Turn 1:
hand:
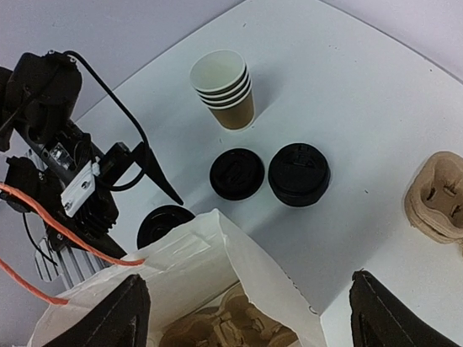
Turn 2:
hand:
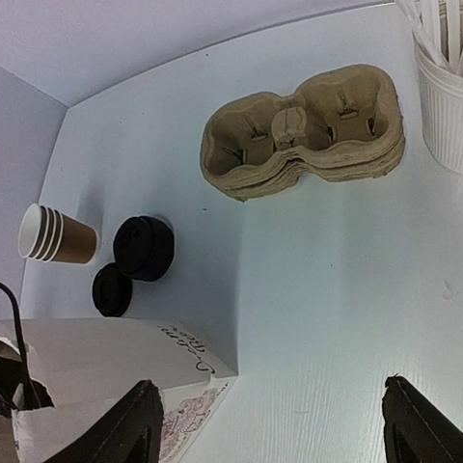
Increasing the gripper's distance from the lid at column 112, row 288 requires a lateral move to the right.
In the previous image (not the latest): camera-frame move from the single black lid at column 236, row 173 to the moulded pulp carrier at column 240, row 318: 0.8 centimeters right, 18.0 centimeters down and 12.1 centimeters back
